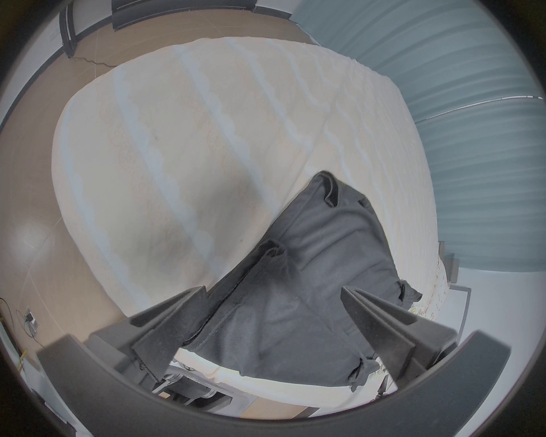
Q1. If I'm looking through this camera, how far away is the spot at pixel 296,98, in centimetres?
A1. 17.4

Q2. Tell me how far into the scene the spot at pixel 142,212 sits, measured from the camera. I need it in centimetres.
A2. 9.8

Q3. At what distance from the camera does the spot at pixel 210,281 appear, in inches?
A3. 4.8

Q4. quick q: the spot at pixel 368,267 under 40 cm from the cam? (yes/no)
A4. Yes.

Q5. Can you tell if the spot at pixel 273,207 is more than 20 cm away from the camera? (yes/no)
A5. No.

